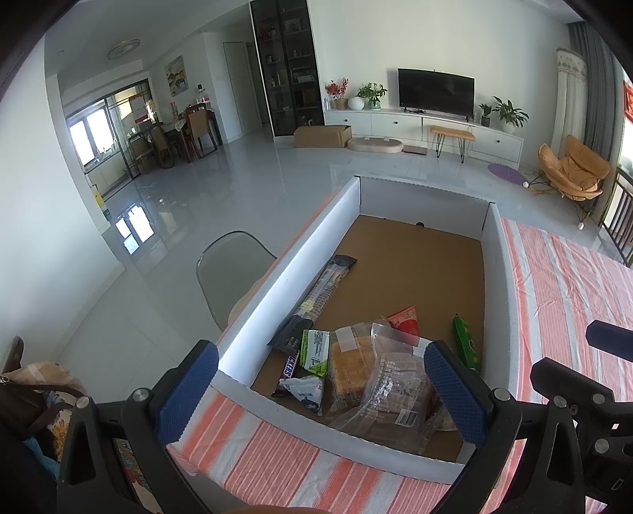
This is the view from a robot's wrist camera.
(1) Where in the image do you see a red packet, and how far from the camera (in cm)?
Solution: (403, 321), 32.5cm
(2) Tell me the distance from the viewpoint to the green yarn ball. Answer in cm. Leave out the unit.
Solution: Not in the image
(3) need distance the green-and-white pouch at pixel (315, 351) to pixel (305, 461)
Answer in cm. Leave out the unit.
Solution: 13.8
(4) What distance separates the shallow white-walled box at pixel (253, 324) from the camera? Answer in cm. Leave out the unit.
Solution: 26.2
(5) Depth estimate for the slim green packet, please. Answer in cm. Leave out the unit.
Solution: 28.5
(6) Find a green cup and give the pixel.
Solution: Not in this picture
